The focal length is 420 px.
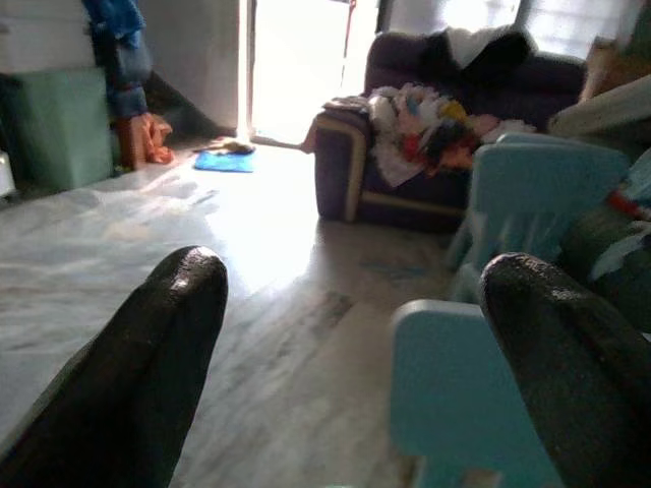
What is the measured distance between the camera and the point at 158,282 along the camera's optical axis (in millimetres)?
80

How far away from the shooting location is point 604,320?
0.227 ft

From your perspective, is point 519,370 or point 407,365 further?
point 407,365

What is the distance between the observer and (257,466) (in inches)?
37.23

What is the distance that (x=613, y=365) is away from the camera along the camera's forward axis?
6.2 cm

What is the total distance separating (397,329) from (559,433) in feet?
1.254

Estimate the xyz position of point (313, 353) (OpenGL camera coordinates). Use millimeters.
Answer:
(-52, -331, -1268)

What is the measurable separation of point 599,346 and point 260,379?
117.3 cm

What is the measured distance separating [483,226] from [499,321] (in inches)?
45.70

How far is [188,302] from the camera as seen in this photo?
0.079 m

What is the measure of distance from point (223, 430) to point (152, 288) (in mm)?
1059

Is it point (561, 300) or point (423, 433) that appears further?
point (423, 433)

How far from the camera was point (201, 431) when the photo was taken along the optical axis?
3.291ft

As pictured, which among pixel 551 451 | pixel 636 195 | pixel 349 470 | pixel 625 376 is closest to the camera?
pixel 625 376

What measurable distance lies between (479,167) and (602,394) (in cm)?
109.7

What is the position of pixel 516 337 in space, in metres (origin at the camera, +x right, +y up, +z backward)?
(0.040, -0.020, -0.089)

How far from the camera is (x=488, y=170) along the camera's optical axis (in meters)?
1.079

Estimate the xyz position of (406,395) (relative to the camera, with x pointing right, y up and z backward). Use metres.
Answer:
(0.086, -0.172, -0.472)

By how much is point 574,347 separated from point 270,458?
103.2 cm

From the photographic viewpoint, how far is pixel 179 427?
0.078 meters

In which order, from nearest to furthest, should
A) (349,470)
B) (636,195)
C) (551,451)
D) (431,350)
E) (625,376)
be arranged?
(625,376) → (551,451) → (431,350) → (349,470) → (636,195)

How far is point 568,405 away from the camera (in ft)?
0.242
